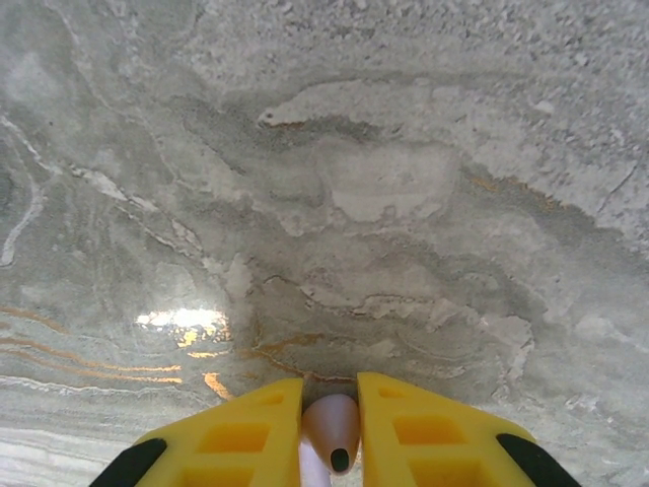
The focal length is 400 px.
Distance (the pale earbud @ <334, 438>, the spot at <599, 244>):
0.069 meters
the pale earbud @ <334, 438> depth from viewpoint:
0.085 meters
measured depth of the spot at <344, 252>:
0.082 meters
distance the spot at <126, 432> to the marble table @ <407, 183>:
0.092 meters
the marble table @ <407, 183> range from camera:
0.077 meters
